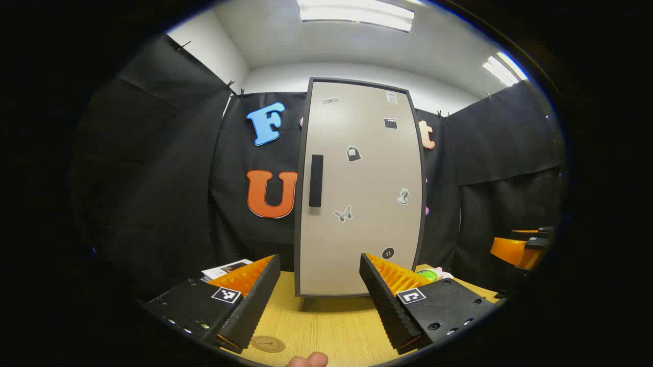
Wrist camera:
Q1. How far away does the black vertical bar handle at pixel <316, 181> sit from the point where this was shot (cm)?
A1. around 39.9 cm

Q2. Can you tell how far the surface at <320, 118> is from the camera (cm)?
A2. around 43.6 cm

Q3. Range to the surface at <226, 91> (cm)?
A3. around 88.7 cm

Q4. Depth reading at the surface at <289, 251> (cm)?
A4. around 76.4 cm

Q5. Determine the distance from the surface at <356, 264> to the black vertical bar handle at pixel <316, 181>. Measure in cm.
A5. around 28.6 cm

